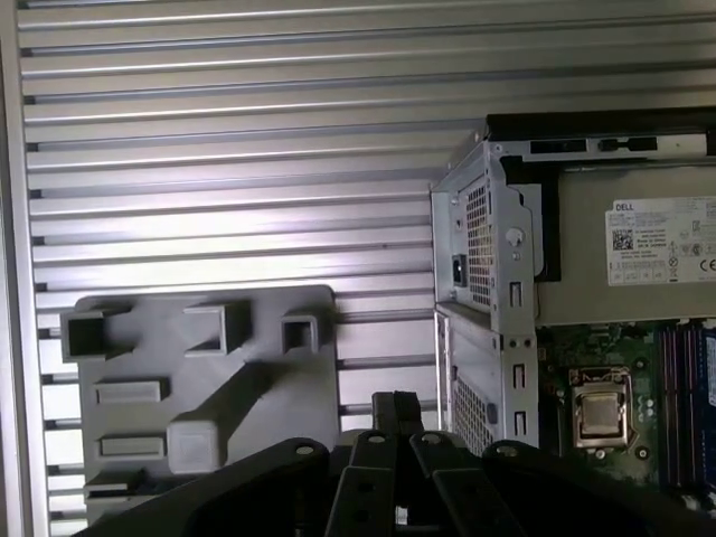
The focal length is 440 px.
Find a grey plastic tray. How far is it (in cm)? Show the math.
Pixel: (302, 380)
Edges: (81, 410), (336, 396)
Size in the image = √((336 - 81)² + (410 - 396)²) = 255 px
True size ≈ 21.5 cm
Depth = focal length · true size / size in the image = 440 · 21.5 / 255 = 37.1 cm
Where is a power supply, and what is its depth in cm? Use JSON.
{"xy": [639, 247], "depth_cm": 21.9}
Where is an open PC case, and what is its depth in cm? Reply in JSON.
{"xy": [493, 280], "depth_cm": 20.8}
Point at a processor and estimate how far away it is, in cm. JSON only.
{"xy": [602, 411], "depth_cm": 36.0}
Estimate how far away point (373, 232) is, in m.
0.37
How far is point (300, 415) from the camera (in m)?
0.37
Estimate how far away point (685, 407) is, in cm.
35.8
